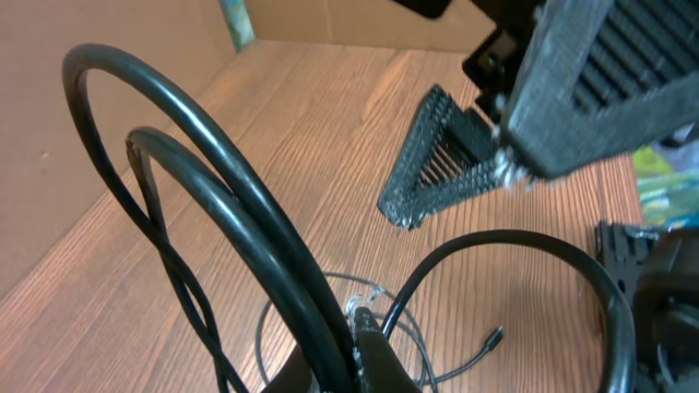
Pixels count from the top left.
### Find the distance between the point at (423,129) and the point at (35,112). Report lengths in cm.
around 57.2 centimeters

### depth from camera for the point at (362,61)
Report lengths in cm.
around 77.4 centimeters

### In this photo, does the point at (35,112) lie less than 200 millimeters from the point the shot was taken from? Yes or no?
no

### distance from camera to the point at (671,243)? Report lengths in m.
around 0.279 meters

